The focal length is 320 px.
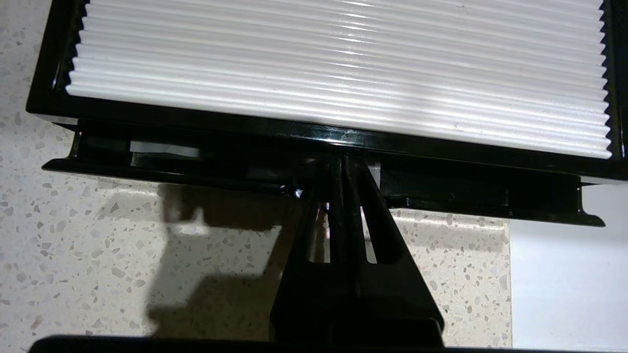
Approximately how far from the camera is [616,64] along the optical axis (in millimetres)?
123

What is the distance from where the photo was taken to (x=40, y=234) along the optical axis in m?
0.156

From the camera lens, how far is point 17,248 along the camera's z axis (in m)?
0.154

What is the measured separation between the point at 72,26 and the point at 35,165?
0.093 metres

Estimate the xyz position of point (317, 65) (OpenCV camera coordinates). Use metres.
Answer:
(0.001, -0.040, 0.111)

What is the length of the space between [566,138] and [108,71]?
164 mm

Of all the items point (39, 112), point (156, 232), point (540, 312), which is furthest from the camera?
point (540, 312)

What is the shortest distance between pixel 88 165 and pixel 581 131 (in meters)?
0.181

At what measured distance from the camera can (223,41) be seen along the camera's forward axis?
0.358ft

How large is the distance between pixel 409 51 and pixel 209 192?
116 mm

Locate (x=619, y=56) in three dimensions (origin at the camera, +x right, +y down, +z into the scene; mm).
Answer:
(120, -49, 124)

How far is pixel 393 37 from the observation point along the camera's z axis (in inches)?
4.44

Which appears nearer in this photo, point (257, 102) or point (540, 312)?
point (257, 102)

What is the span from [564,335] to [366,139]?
35.4 centimetres

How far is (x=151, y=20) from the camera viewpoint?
10.9 cm

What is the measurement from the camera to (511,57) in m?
0.116

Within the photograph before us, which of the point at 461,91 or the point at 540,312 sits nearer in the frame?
the point at 461,91

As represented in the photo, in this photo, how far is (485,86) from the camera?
11.3 cm

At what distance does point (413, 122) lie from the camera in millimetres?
110

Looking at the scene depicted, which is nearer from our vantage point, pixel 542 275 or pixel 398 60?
pixel 398 60

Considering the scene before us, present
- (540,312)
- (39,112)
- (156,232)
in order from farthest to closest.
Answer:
1. (540,312)
2. (156,232)
3. (39,112)

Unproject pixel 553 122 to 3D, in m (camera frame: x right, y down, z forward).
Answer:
(0.089, -0.022, 0.116)

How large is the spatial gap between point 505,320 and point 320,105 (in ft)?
0.512
